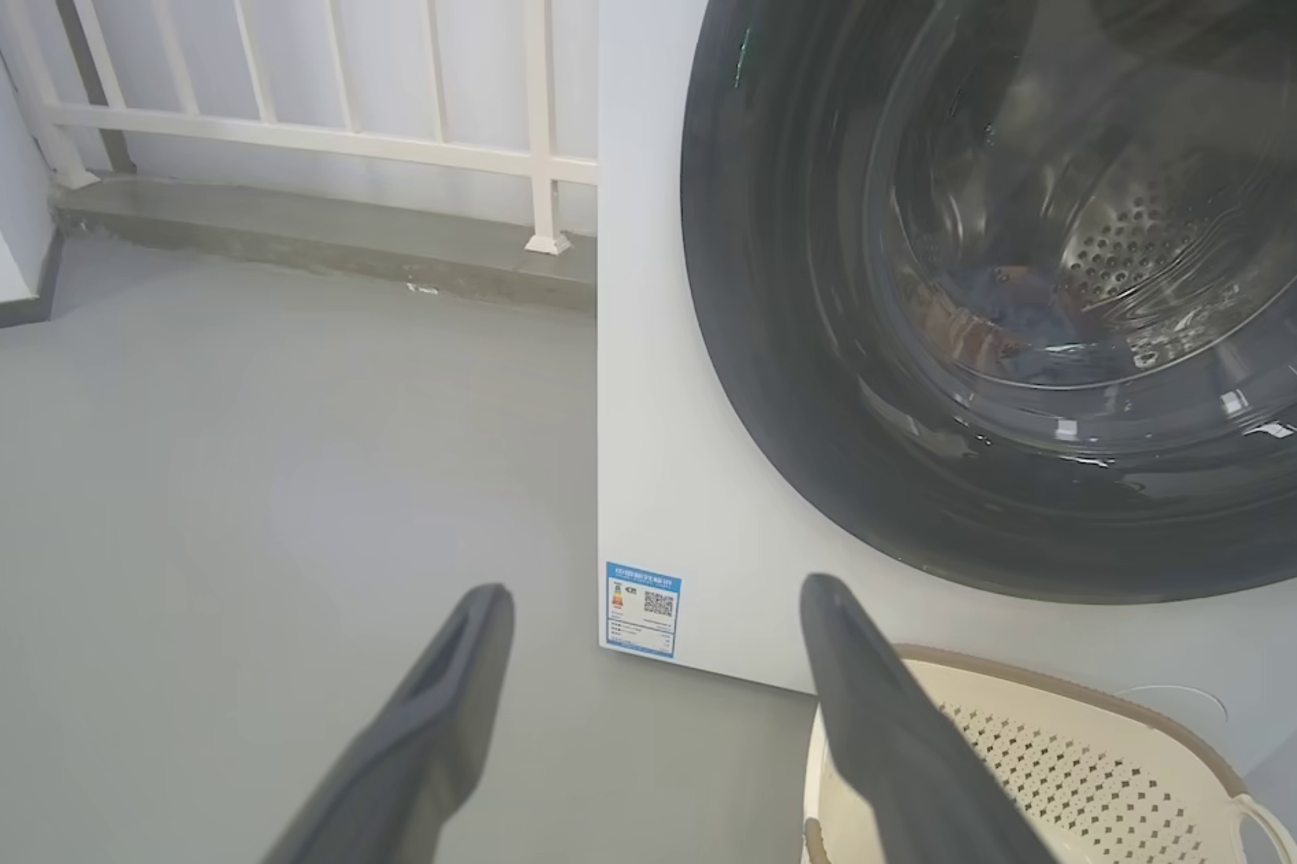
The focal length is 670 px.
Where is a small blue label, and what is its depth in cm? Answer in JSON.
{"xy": [642, 608], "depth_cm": 60.5}
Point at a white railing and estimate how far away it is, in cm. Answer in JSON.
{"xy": [318, 139], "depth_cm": 123.2}
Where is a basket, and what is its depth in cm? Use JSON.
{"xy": [1074, 823], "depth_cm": 55.3}
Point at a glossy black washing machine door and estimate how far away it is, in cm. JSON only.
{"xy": [786, 340], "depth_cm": 39.6}
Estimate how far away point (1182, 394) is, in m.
0.412
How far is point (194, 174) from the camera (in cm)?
142.6
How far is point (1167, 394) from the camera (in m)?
0.415
